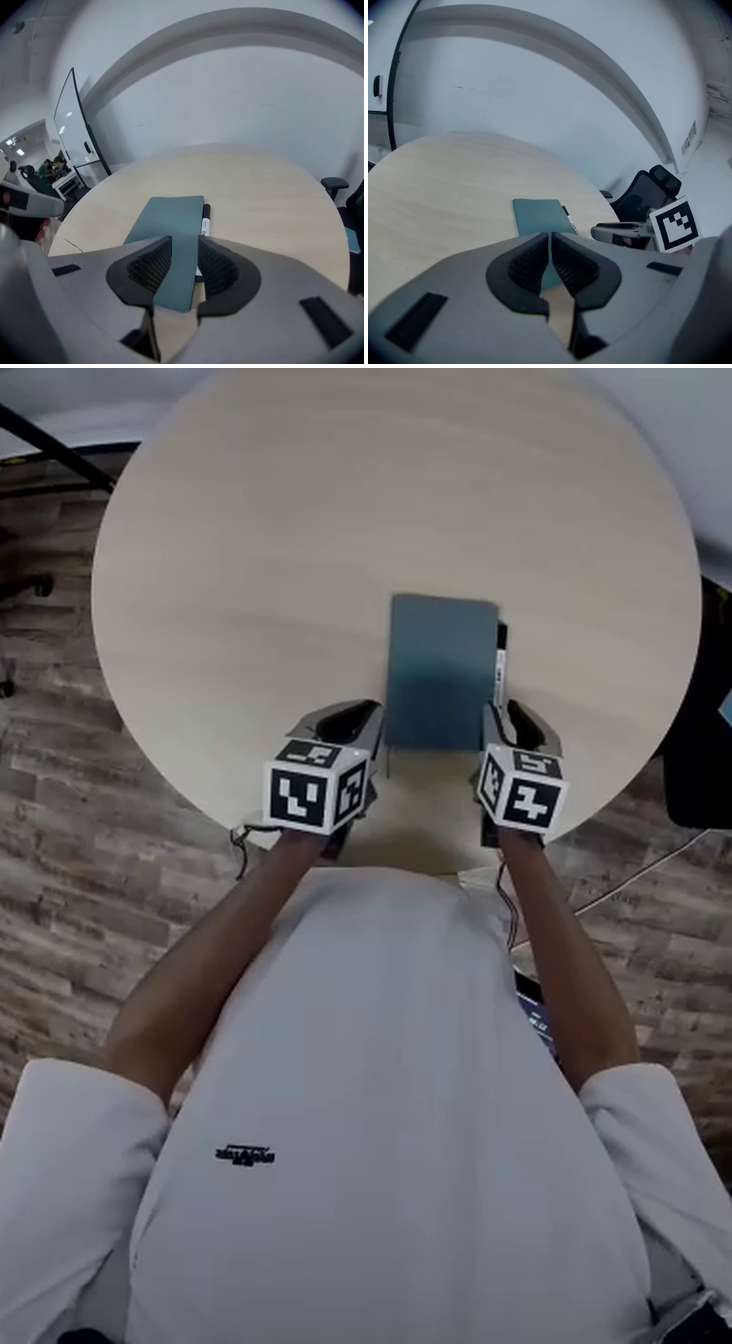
Which of the spot at (590,129) and the notebook at (541,215) is the camera farther from?
The spot at (590,129) sits farther back.
Compute the depth of the spot at (620,171) in camera coordinates. Give it in millimeters.
Its depth is about 1194 millimeters.
From where this photo was taken, how far away is the spot at (601,159) in millimeters?
Somewhere near 1015 millimeters.
